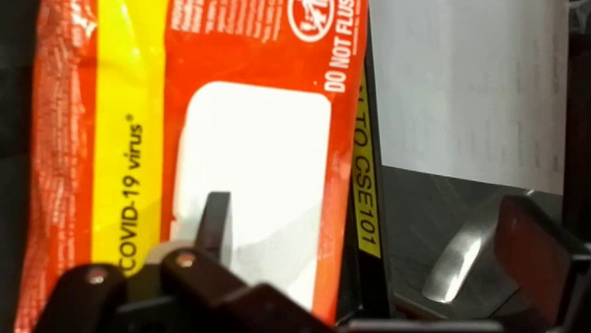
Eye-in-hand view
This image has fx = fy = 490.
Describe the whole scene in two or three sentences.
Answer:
A shiny orange-red wipes pack with a yellow stripe and a white flap fills much of the left side, beside a black edge with a yellow label. To the right are a white sheet and a curved, shiny metallic object on a dark surface. Dark gripper parts show along the bottom and right edges.
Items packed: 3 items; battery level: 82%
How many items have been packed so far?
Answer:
So far, 3 items have been packed.
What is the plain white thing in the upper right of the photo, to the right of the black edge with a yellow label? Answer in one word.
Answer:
Paper
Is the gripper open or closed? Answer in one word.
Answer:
Open
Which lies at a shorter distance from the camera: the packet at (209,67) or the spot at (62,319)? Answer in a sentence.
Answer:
Out of the packet at (209,67) and the spot at (62,319), closest to the camera is the spot at (62,319).
